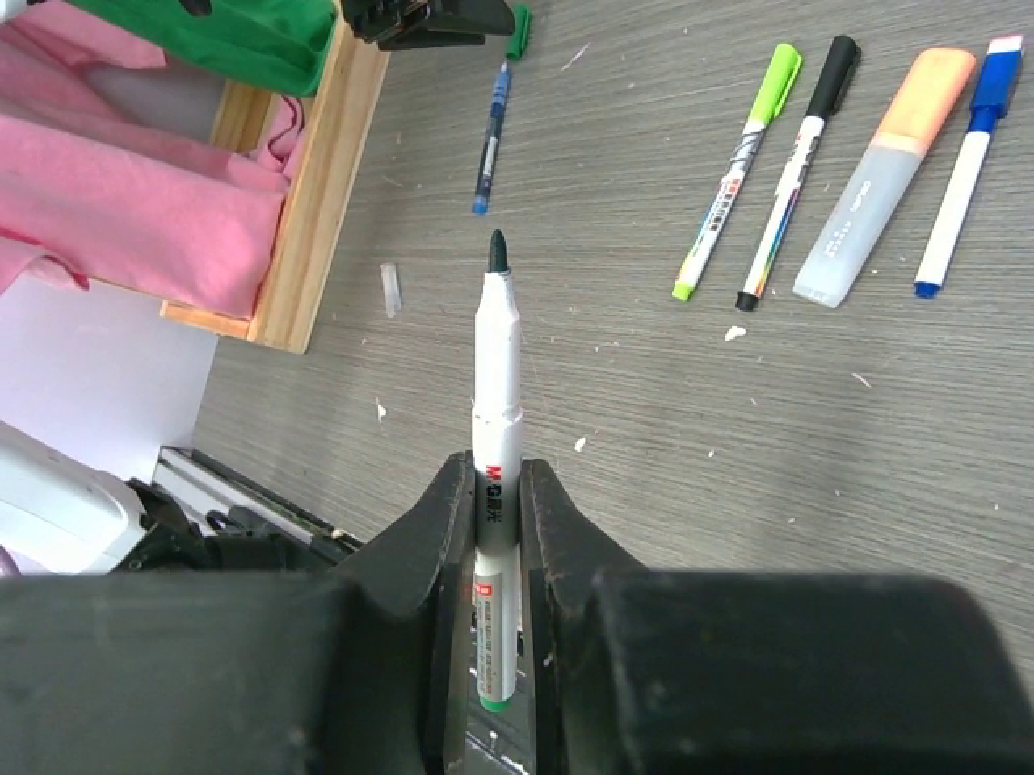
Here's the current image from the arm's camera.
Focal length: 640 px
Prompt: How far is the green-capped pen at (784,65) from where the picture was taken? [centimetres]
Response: 32.3

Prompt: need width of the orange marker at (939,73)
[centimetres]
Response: 2.2

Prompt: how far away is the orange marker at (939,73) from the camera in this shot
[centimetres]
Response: 26.8

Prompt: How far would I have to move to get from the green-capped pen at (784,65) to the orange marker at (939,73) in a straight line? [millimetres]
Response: 76

